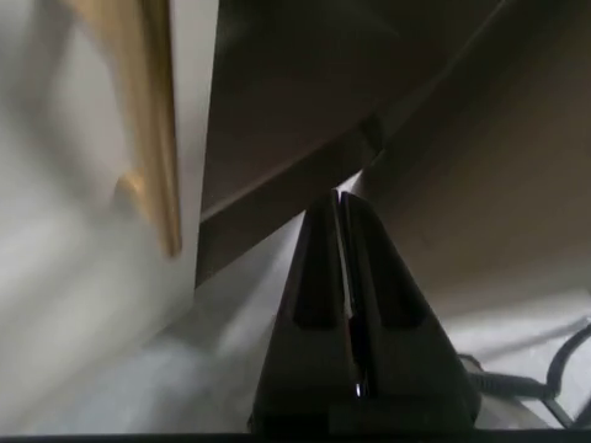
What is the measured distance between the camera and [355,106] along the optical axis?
1.398 ft

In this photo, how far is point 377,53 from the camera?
0.459 m

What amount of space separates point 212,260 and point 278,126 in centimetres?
28.3

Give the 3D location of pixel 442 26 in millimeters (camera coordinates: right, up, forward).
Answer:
(169, 225, 456)

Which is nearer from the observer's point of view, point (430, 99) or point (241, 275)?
point (430, 99)

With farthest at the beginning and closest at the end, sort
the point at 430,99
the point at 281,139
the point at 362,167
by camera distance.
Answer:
the point at 362,167, the point at 430,99, the point at 281,139

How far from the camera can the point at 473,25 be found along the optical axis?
43.0 centimetres

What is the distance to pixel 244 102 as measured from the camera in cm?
39.0

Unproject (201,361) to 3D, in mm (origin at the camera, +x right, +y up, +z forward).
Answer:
(-155, -230, 660)

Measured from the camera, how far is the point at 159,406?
620 millimetres

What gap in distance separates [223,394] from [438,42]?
60.1cm

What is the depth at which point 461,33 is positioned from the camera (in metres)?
0.446

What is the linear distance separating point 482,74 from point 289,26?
229mm

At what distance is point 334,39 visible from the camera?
1.465 ft

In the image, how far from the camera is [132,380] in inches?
24.43

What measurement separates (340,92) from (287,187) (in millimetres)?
275

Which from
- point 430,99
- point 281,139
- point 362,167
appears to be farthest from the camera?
point 362,167

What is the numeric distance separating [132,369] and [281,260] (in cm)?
30.7

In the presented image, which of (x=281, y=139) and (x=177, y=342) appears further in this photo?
(x=177, y=342)

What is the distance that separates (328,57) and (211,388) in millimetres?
527

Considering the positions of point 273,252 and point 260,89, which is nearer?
point 260,89

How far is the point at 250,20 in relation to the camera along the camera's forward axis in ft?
1.391

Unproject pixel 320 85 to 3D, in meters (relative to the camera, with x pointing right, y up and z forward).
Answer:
(0.026, 0.143, 0.422)
